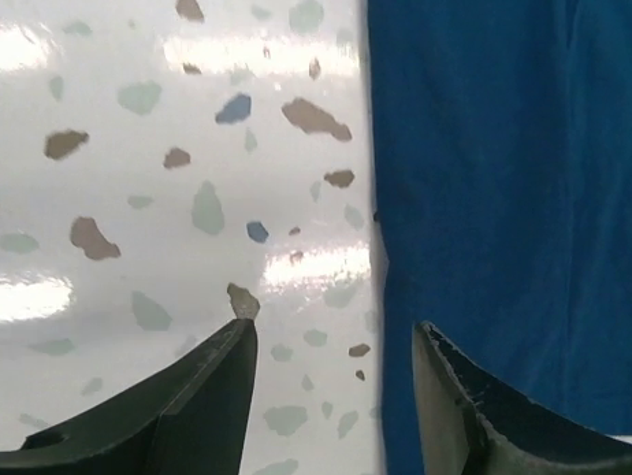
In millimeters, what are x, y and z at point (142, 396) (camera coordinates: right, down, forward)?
(-29, 27, 93)

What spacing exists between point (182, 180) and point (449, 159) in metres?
0.115

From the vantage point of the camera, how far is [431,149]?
23.3 centimetres

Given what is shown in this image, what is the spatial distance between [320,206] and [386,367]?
0.084 metres

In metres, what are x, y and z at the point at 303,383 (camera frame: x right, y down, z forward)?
(-0.006, 0.066, 0.241)

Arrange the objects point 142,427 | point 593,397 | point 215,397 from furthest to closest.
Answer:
point 593,397, point 215,397, point 142,427

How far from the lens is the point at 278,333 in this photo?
23.4 centimetres

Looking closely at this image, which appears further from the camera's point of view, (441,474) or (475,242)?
(475,242)

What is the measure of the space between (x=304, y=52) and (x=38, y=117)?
0.100 m

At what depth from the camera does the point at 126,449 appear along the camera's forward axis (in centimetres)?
6.8

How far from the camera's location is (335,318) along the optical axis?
0.240m

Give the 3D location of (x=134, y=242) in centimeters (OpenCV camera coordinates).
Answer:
(-6.9, 0.2, 21.0)

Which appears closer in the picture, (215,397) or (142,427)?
(142,427)

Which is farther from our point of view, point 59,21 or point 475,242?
point 475,242

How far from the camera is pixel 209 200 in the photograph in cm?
21.5

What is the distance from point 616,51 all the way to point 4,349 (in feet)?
0.986

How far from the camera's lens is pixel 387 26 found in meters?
0.221

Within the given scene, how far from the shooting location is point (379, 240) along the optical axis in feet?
0.788

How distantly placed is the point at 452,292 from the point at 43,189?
174 mm

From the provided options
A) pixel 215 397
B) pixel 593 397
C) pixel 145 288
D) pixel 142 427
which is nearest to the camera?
pixel 142 427

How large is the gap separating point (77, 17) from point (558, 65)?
203 millimetres

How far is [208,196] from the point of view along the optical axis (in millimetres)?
215

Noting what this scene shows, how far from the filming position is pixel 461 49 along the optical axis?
0.228m
